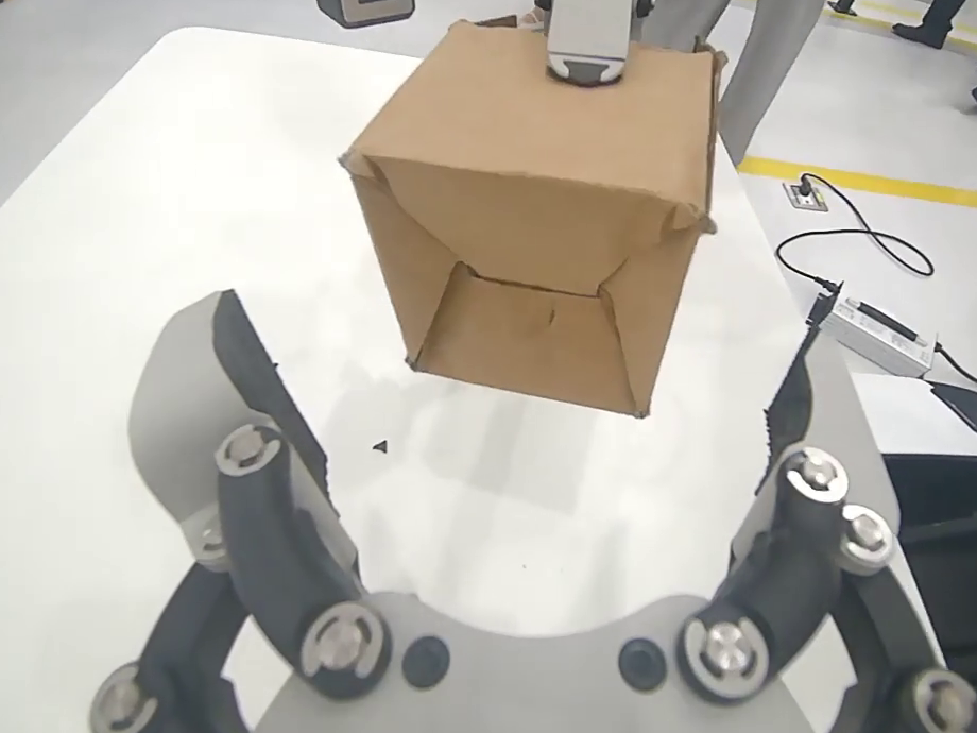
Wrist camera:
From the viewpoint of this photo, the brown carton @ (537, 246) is 12.7 centimetres away.
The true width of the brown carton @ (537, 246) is 7.9 centimetres.
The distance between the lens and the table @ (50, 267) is 30.6 centimetres.
